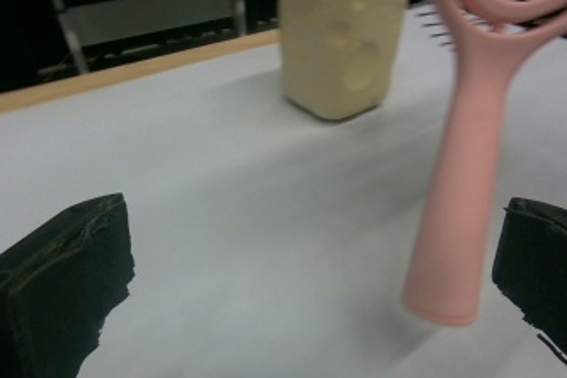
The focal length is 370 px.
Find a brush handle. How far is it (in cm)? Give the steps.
Location: (441, 288)
Endpoints: (436, 322), (478, 74)
Span in the image = √((478 - 436)² + (322 - 74)²) = 252 px
True span ≈ 10.6 cm
Distance from the camera = focal length · true span / span in the image = 370 · 10.6 / 252 = 15.6 cm
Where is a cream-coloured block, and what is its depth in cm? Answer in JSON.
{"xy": [341, 26], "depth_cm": 26.9}
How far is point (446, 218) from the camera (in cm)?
15.1
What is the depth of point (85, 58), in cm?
152.7
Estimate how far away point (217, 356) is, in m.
0.175
